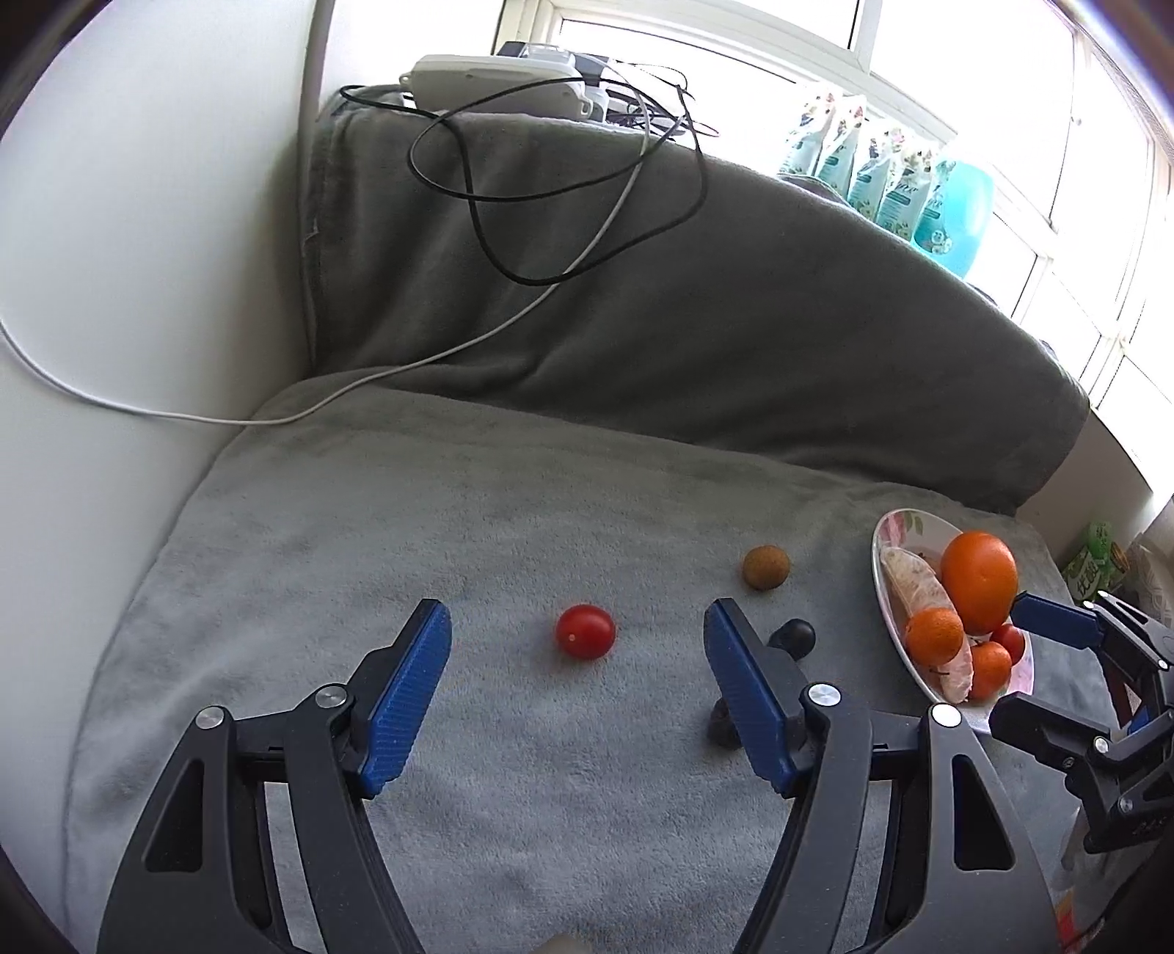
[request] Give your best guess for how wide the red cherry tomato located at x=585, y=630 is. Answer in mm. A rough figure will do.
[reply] 25 millimeters
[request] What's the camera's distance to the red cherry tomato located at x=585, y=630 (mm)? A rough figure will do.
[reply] 182 millimeters
